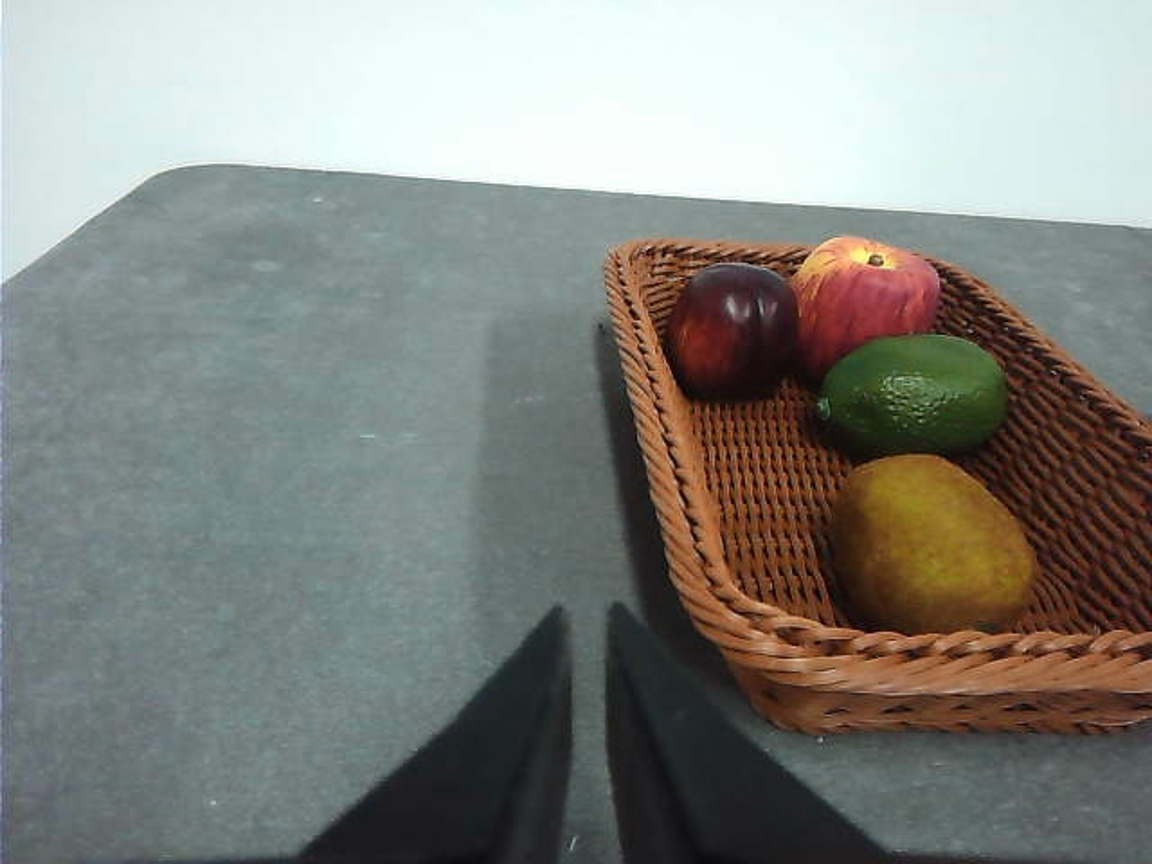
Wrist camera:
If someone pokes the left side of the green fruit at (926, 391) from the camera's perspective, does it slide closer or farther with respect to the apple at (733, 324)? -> farther
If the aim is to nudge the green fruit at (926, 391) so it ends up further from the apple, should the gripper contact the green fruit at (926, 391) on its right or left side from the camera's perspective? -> left
